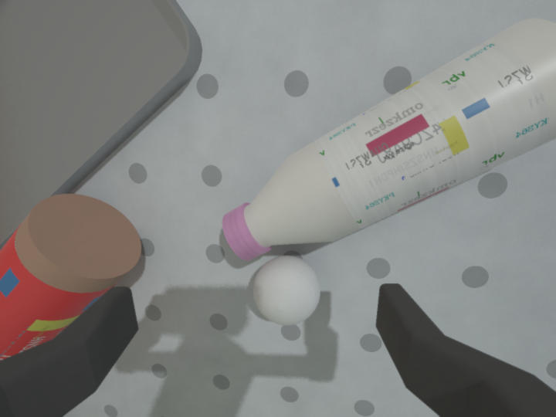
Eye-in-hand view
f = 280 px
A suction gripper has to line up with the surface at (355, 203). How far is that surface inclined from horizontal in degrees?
roughly 18 degrees
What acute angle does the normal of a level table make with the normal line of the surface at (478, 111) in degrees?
roughly 9 degrees
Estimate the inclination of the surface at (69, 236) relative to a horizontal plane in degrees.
roughly 90 degrees
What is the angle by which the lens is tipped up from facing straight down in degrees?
roughly 17 degrees
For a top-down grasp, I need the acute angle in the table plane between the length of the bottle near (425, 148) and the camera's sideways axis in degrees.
roughly 30 degrees
